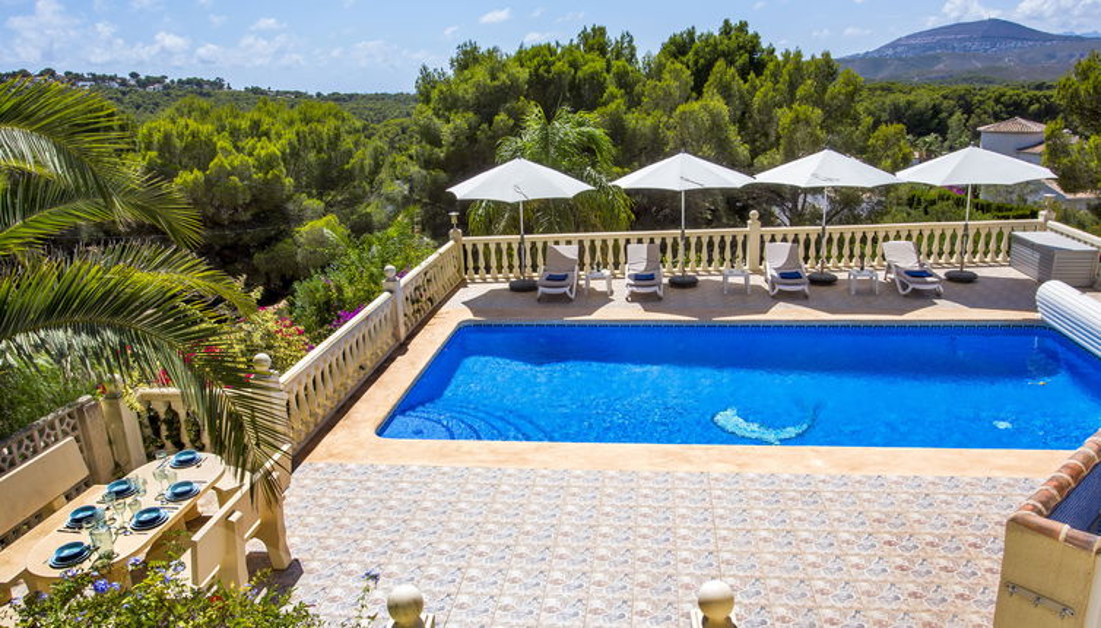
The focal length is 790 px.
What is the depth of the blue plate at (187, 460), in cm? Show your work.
Edge pixels: (168, 462), (201, 456)
True size: about 25.5 cm
Apparent size = sqrt((201 - 168)^2 + (462 - 456)^2) = 34 px
Depth = focal length * true size / apparent size = 790 * 25.5 / 34 = 592.5 cm
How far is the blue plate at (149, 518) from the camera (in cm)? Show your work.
Edge pixels: (130, 524), (168, 513)
True size: about 25.3 cm
Apparent size = sqrt((168 - 130)^2 + (524 - 513)^2) = 40 px
Depth = focal length * true size / apparent size = 790 * 25.3 / 40 = 499.7 cm
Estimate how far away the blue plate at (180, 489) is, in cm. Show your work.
Edge pixels: (164, 495), (200, 487)
True size: about 25.2 cm
Apparent size = sqrt((200 - 164)^2 + (495 - 487)^2) = 37 px
Depth = focal length * true size / apparent size = 790 * 25.2 / 37 = 538.1 cm
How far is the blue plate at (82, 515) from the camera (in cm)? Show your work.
Edge pixels: (65, 525), (99, 509)
True size: about 23.8 cm
Apparent size = sqrt((99 - 65)^2 + (525 - 509)^2) = 38 px
Depth = focal length * true size / apparent size = 790 * 23.8 / 38 = 494.8 cm
